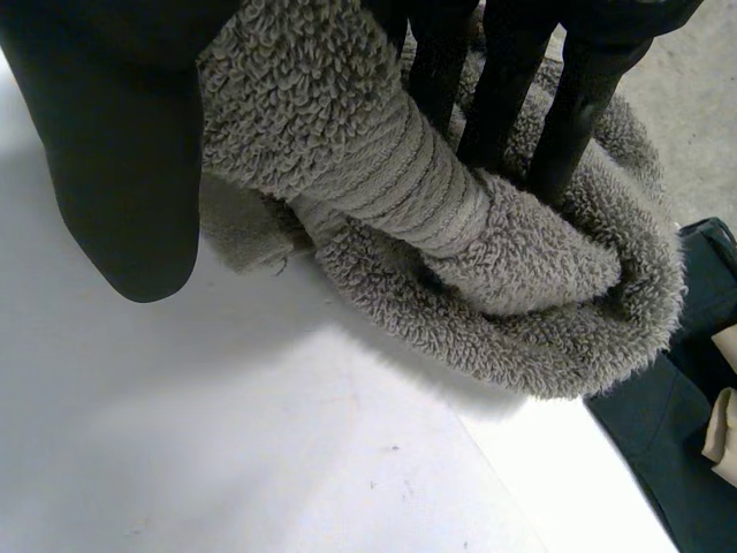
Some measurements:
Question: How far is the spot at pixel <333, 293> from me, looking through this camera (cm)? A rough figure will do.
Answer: The camera is 14 cm from the spot at pixel <333, 293>.

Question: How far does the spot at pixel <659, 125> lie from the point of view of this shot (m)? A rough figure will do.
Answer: It's 0.54 m away.

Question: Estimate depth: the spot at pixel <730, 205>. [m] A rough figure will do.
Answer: Looks like 0.54 m.

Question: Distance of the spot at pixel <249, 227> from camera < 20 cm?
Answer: yep

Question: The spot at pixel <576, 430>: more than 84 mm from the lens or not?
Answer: yep

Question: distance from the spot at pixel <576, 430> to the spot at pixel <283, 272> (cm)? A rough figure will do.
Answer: Somewhere around 15 cm.

